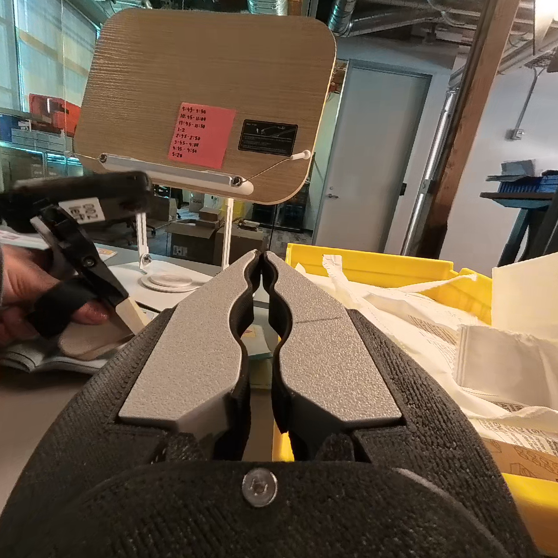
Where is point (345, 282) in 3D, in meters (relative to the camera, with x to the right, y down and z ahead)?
(0.059, 0.004, 0.274)

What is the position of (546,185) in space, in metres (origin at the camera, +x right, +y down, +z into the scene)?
(1.510, -0.532, 1.795)

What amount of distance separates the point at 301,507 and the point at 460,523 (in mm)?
24

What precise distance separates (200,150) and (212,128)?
0.033 meters

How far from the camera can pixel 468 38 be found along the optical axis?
3.350 metres

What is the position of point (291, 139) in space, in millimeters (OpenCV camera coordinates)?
(13, -171, 369)

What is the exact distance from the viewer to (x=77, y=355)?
210mm

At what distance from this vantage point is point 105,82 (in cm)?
40.8

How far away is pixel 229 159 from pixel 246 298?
32.0cm

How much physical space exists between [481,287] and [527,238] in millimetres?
2304

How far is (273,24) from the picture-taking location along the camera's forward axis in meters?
0.377

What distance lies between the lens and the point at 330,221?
4.047m

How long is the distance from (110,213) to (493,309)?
34.8 cm

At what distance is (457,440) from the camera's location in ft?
0.205

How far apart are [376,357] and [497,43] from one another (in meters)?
3.239

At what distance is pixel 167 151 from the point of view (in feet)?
1.283

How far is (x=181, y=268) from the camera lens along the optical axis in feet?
1.738

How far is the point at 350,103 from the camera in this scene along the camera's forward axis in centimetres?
367.5
